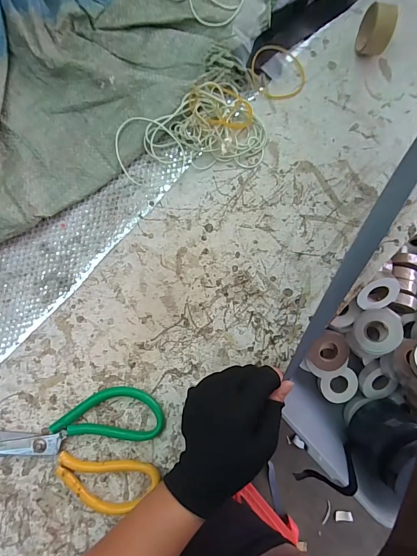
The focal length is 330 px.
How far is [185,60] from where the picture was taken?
367 mm

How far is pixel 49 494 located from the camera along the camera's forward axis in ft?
1.04

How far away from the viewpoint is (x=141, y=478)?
0.32 metres

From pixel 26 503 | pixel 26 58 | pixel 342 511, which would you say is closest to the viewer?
pixel 26 503

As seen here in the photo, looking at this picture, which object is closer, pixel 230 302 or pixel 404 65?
pixel 230 302

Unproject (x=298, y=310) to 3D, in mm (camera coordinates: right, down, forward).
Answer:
(95, 36, 346)

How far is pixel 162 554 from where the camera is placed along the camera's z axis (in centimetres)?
26.1

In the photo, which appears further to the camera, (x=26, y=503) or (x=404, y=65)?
(x=404, y=65)

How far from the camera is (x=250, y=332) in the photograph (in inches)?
13.49

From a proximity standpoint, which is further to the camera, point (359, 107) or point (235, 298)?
point (359, 107)

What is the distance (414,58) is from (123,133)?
33.6cm

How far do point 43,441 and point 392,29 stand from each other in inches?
21.27

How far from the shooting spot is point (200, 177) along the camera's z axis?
1.208 feet

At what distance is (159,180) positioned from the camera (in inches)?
14.47

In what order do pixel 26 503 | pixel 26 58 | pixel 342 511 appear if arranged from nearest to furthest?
1. pixel 26 503
2. pixel 26 58
3. pixel 342 511

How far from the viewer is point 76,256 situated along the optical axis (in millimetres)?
355

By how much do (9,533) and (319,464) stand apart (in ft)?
1.58

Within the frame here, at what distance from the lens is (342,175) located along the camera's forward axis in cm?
37.1

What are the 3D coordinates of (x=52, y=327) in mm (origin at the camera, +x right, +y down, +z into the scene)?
(-162, 52, 342)

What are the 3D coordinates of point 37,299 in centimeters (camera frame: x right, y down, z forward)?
(-17.9, 2.4, 34.7)

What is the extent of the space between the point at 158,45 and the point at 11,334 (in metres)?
0.34

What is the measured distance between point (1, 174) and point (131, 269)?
16.3cm

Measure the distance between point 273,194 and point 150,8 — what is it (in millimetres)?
229
